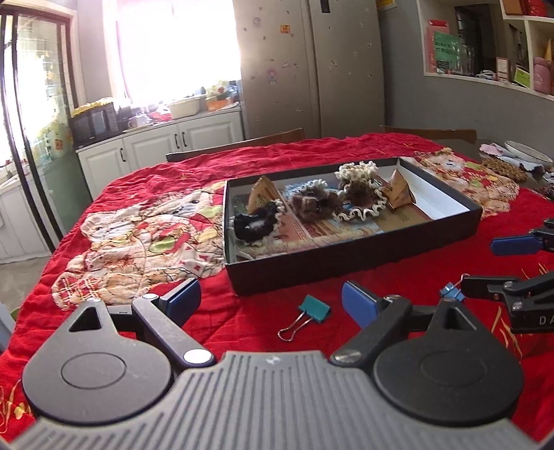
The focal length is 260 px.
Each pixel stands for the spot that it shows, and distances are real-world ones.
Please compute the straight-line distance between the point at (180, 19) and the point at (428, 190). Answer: 2.349 meters.
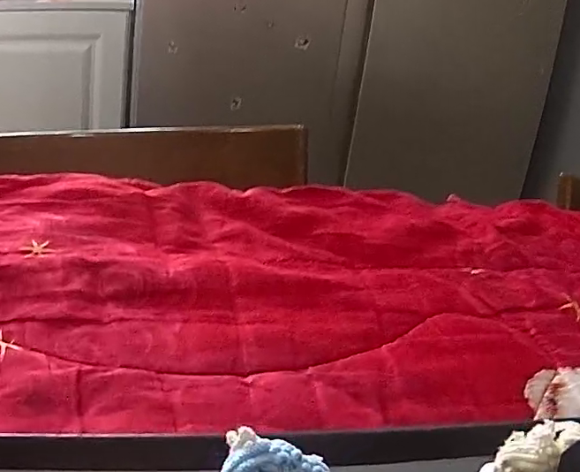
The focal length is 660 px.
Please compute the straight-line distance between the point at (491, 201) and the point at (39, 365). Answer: 1.373 meters.
